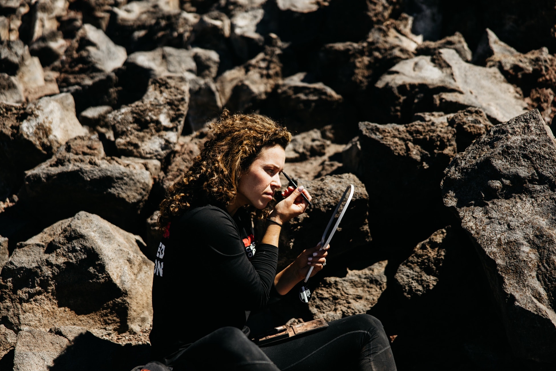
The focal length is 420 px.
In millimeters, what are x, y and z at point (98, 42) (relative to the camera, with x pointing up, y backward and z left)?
(2224, -6537, 2793)

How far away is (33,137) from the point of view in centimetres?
433

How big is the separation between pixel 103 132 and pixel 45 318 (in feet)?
8.03

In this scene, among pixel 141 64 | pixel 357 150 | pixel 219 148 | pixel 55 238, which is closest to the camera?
pixel 219 148

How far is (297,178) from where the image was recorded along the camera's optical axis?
143 inches

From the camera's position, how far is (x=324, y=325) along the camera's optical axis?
2.43m

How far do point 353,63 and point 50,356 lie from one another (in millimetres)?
4443

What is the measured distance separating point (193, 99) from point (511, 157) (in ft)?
12.4

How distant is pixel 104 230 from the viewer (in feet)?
11.4

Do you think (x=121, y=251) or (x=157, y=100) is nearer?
(x=121, y=251)

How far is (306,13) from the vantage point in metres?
6.23

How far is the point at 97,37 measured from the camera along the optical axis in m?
6.60

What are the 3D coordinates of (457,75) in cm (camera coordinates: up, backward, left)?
(121, -463, -197)

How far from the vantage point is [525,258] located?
257cm

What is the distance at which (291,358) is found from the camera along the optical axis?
2.32 meters

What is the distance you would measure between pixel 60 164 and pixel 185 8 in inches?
194

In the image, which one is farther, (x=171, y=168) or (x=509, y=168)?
(x=171, y=168)

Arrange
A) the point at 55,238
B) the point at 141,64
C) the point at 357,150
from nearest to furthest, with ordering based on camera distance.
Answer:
1. the point at 55,238
2. the point at 357,150
3. the point at 141,64

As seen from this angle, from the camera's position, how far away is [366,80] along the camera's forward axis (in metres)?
5.27

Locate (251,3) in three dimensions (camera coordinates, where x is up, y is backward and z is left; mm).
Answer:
(3120, -7216, 455)

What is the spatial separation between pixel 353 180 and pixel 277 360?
1.71m

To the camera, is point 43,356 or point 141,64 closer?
point 43,356

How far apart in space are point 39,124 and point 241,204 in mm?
3023
